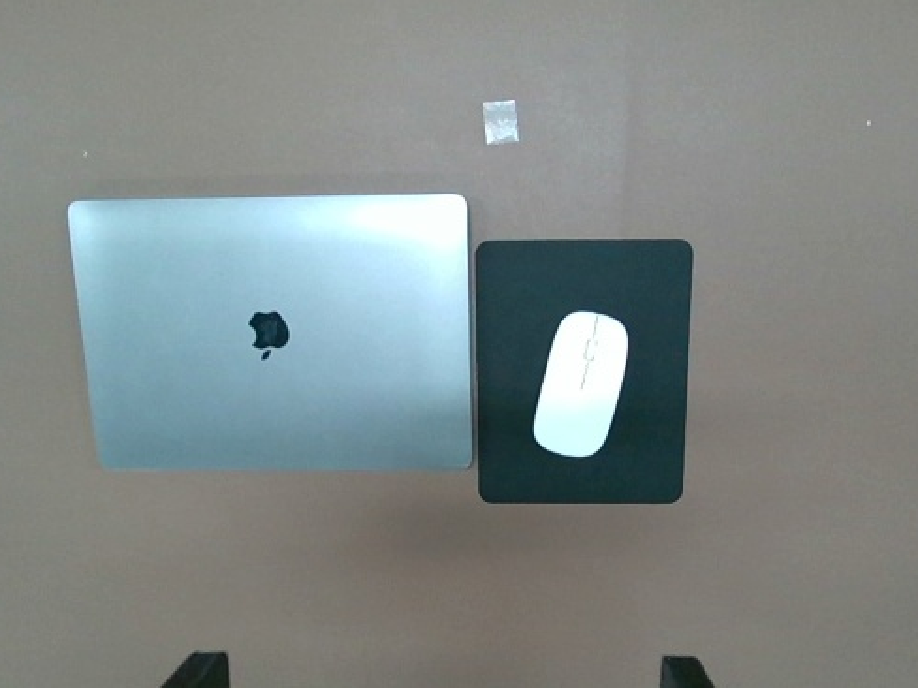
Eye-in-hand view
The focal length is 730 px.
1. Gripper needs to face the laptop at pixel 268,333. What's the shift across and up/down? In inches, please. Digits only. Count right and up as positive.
(-6.4, +3.0)
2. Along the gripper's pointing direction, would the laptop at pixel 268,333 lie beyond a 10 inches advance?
yes
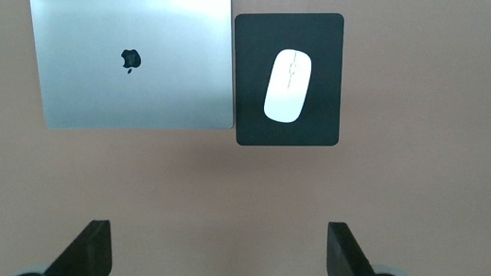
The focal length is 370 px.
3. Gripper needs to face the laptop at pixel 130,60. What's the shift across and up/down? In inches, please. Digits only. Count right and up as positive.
(-6.4, +3.0)
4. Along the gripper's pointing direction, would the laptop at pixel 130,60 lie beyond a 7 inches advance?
yes
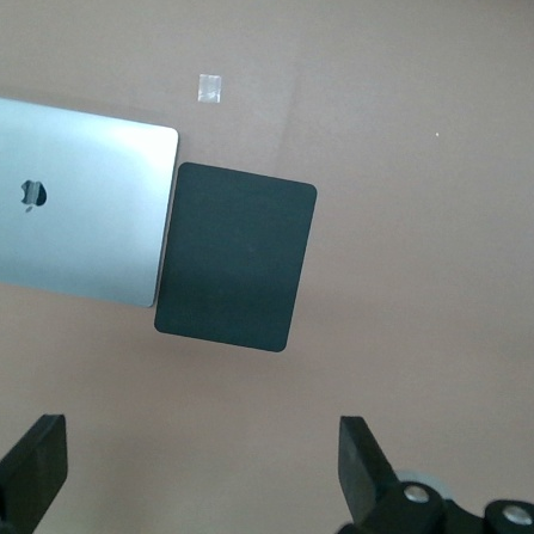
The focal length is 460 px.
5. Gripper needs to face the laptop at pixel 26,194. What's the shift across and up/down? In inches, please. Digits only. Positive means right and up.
(-8.9, +3.8)
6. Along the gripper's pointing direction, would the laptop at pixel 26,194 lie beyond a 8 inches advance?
yes
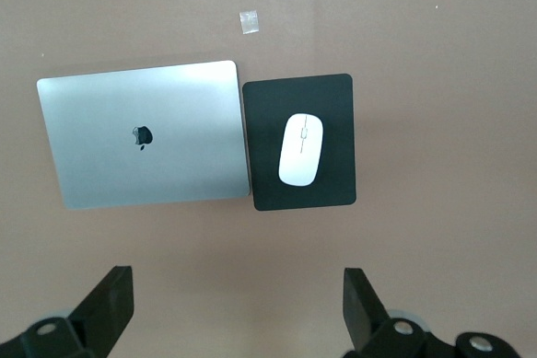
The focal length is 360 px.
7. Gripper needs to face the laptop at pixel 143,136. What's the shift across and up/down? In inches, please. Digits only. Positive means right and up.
(-6.7, +1.4)
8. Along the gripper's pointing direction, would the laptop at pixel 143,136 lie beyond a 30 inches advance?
no
